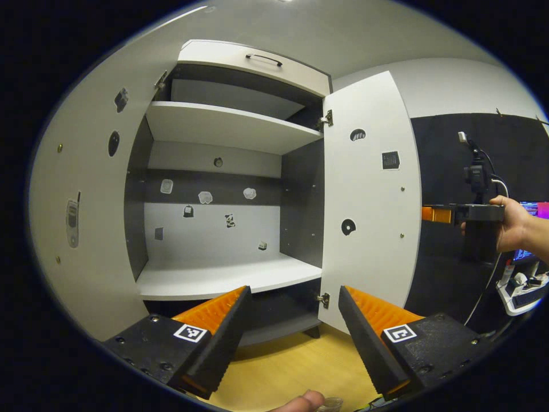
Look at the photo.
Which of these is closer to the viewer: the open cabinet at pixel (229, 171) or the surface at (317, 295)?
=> It's the surface at (317, 295).
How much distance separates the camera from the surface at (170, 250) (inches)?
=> Approximately 19.6 inches.
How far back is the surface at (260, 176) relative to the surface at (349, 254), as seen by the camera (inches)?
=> 10.6 inches farther.
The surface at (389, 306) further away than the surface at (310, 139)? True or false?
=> False.
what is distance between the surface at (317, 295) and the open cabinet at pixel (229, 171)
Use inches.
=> About 20.5 inches apart.
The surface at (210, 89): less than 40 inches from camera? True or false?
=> True.
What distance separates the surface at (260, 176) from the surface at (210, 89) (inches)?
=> Around 15.4 inches.
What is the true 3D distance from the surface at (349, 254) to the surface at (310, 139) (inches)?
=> roughly 15.2 inches
